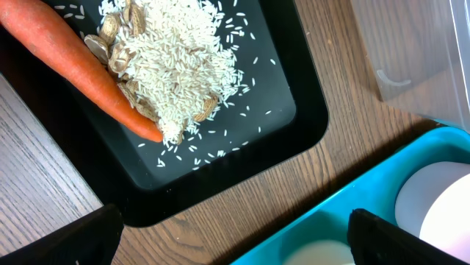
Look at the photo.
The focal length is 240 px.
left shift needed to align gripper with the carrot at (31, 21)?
Yes
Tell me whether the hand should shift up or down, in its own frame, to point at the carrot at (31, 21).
To aim directly at the carrot at (31, 21), the end effector must shift, in its own frame, up.
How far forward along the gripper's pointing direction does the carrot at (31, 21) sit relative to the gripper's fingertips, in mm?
90 millimetres or so.
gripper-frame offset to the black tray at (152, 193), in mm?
The gripper should go 77 millimetres to the left, 74 millimetres down and 101 millimetres forward.
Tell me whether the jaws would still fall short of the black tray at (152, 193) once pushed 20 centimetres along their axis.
No
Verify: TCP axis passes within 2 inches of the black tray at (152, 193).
No
